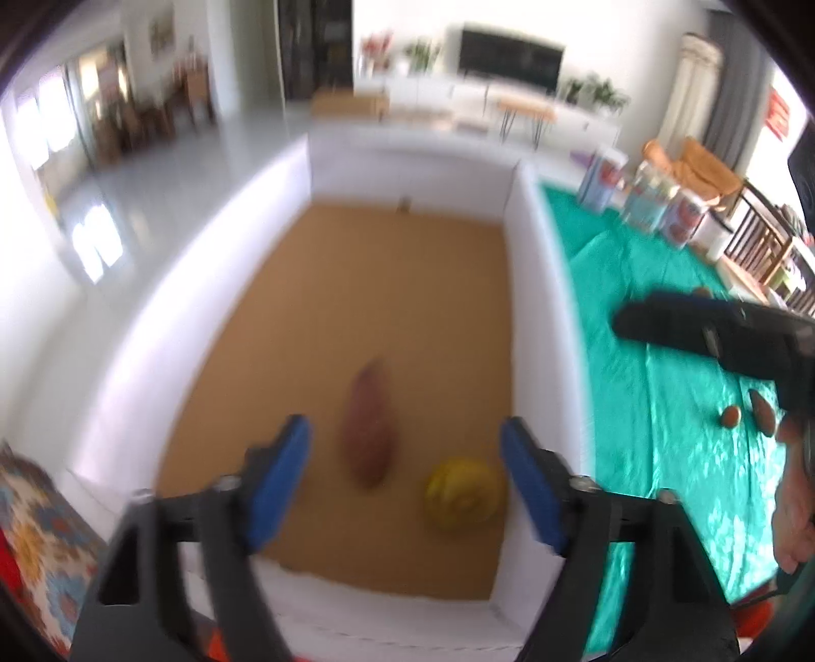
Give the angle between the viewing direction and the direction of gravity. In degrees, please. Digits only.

36

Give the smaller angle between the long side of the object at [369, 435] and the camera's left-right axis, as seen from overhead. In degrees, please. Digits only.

86

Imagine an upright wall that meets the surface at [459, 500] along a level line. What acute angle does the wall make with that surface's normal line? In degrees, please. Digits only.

22

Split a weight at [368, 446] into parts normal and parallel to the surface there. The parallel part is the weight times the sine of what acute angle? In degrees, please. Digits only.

8

